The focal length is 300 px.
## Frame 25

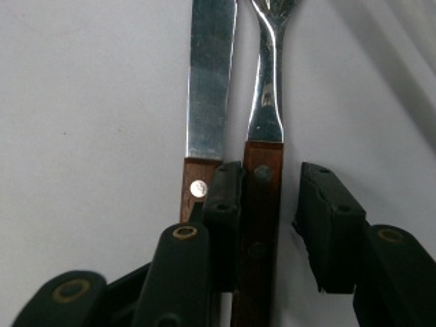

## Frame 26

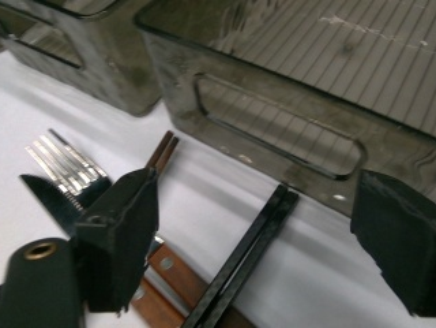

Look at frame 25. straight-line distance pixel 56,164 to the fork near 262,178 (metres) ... 0.077
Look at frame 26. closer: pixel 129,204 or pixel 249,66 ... pixel 129,204
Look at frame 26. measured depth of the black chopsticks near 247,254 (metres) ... 0.149
